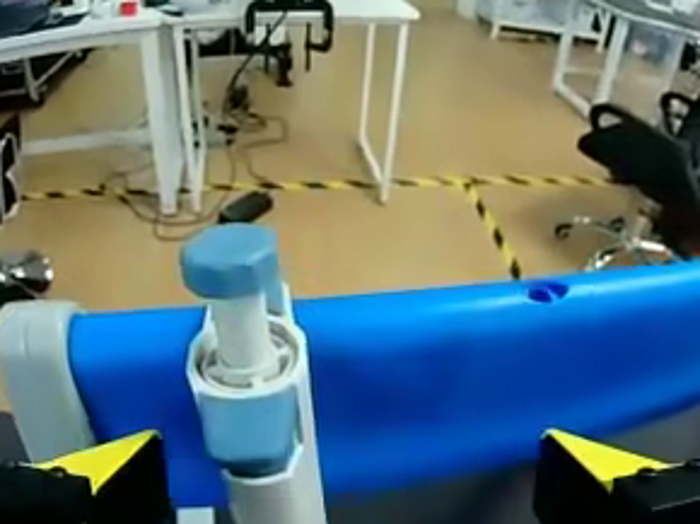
closer one (the spot at pixel 645,49, the spot at pixel 300,175): spot at pixel 300,175
the spot at pixel 517,54 vs the spot at pixel 213,138 farther: spot at pixel 517,54
straight-line distance the spot at pixel 300,175 to the spot at pixel 479,368 (m): 2.00
nearer the camera, the spot at pixel 218,513 or the spot at pixel 479,368: spot at pixel 479,368
the spot at pixel 312,196 depth from viewpoint (m): 1.98
straight-line distance the spot at pixel 312,196 to the spot at pixel 645,49 (m): 4.09
